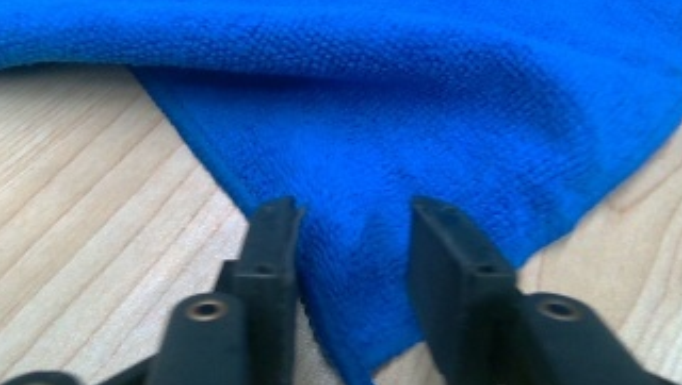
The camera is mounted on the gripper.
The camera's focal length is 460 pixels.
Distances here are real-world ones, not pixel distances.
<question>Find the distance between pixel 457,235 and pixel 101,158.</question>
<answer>9.8 cm</answer>
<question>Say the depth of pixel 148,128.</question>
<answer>12.9 cm</answer>
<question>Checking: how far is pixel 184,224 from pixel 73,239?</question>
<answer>2.8 cm</answer>
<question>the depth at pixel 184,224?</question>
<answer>11.6 cm</answer>
